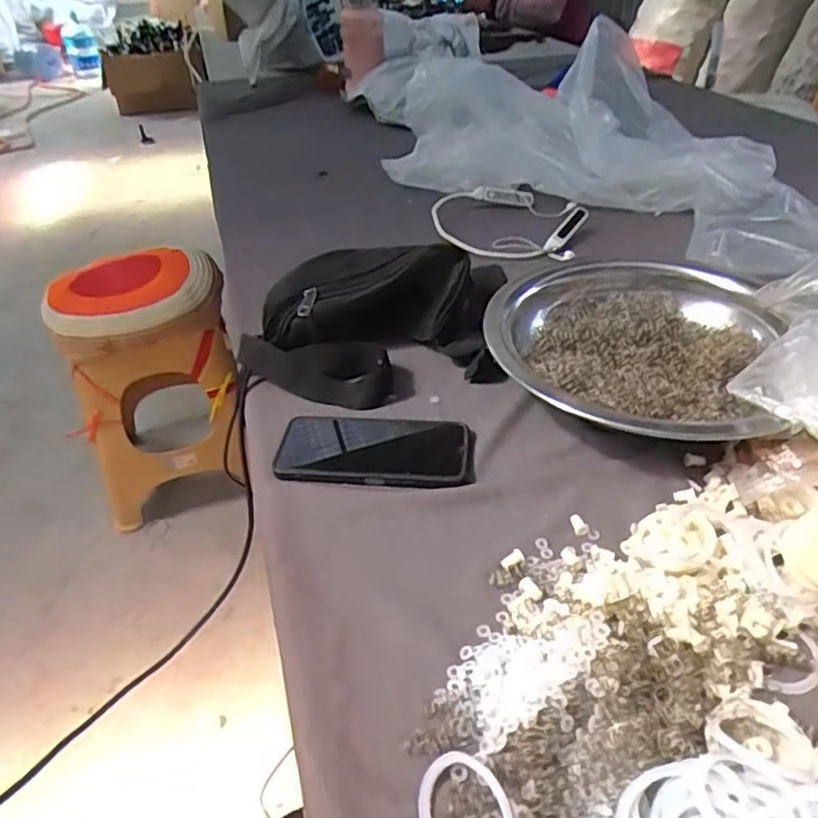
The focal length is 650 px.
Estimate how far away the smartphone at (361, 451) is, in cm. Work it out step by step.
Edge pixels: (278, 448), (474, 456)
Real size across the line of sight ≈ 17.0 cm
Size in the image = √((474 − 278)² + (456 − 448)²) = 196 px
Depth = focal length × real size ÷ size in the image = 650 × 17.0 ÷ 196 = 56.4 cm
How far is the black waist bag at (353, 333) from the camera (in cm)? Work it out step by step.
Edge pixels: (240, 340), (482, 323)
Real size across the line of sight ≈ 25.3 cm
Size in the image = √((482 − 240)² + (340 − 323)²) = 243 px
Depth = focal length × real size ÷ size in the image = 650 × 25.3 ÷ 243 = 67.7 cm
